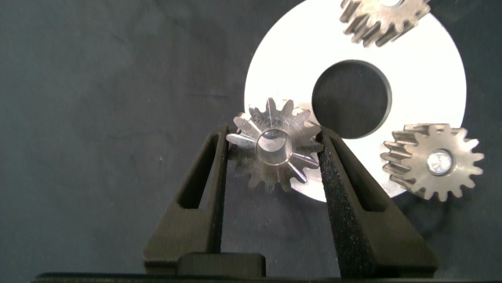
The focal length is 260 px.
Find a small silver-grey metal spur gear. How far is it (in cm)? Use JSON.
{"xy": [274, 145], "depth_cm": 10.9}
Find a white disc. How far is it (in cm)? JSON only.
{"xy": [306, 44], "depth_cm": 16.1}
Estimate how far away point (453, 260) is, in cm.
17.4
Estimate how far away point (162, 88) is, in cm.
18.0
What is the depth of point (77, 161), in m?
0.19
